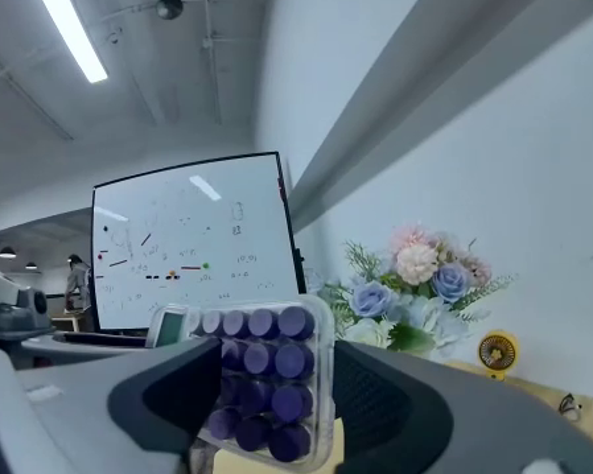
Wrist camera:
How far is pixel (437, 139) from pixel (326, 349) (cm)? 53.9
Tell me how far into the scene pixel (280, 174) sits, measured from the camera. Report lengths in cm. 104.1
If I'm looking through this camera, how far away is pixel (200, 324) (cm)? 10.7
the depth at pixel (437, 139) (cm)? 40.6
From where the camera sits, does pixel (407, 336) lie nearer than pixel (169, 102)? yes
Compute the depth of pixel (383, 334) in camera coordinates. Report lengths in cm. 16.2
